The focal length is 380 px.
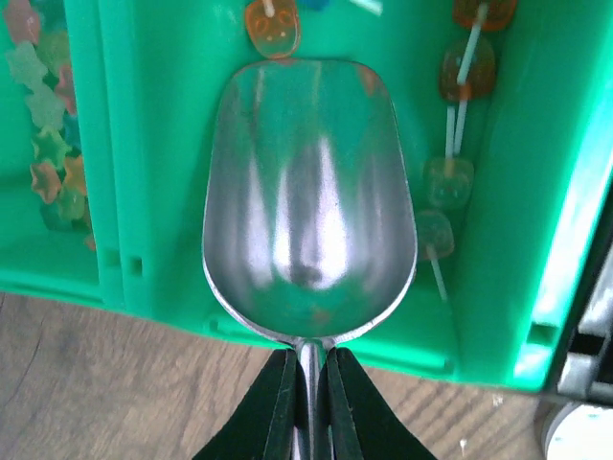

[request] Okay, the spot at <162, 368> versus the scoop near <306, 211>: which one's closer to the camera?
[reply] The scoop near <306, 211>.
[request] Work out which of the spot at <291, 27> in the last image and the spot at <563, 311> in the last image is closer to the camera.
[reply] The spot at <563, 311> in the last image.
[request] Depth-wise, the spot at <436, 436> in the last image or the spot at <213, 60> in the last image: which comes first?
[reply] The spot at <213, 60> in the last image.
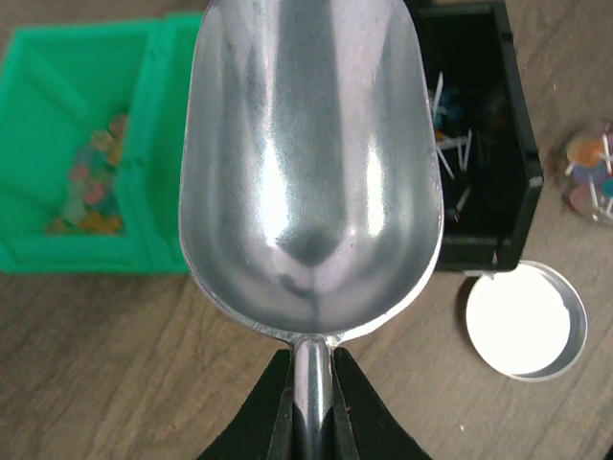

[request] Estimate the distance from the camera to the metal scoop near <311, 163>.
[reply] About 14.1 cm.
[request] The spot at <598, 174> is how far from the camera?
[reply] About 27.9 cm.
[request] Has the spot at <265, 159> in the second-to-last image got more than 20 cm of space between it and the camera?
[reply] No.
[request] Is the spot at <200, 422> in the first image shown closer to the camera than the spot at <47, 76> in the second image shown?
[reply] Yes.
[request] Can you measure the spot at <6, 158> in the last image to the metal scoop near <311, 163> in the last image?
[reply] About 26.6 cm.
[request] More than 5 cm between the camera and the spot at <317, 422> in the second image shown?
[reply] Yes.
